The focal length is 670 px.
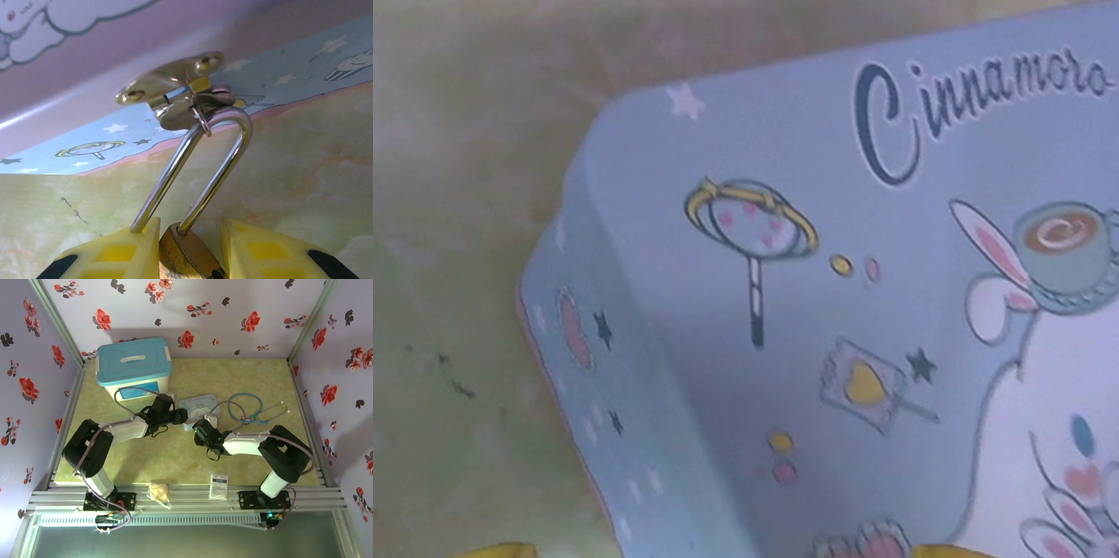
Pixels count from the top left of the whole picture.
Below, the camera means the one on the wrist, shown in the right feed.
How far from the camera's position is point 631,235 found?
0.091 meters

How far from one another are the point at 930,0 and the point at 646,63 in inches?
5.10

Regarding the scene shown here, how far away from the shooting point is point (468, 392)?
14.4 centimetres

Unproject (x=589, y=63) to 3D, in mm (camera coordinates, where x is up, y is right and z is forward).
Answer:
(58, -43, 184)

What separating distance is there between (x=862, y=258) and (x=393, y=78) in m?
0.121

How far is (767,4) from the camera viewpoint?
0.729ft

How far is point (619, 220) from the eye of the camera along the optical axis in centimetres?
9.1

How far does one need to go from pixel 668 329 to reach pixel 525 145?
0.099 meters

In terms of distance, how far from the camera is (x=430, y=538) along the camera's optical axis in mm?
132

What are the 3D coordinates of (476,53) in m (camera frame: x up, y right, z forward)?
(0.057, -0.068, 0.169)

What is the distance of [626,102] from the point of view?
0.096 m

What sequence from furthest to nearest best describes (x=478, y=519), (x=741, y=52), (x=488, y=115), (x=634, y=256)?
(x=741, y=52), (x=488, y=115), (x=478, y=519), (x=634, y=256)

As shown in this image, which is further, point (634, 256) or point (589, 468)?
point (589, 468)

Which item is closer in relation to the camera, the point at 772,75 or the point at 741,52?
the point at 772,75

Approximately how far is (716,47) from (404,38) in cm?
8.7

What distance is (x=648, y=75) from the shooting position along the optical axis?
0.630ft

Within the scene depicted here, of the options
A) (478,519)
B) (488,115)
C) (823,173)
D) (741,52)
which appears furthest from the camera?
(741,52)

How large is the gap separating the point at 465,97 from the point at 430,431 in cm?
8.2

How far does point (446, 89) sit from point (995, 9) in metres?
0.221

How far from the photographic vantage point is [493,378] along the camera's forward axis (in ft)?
0.485

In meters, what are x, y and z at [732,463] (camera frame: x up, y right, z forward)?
(-0.025, -0.002, 0.089)

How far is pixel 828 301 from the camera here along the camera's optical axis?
0.341 ft

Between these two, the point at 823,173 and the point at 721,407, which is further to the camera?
the point at 823,173
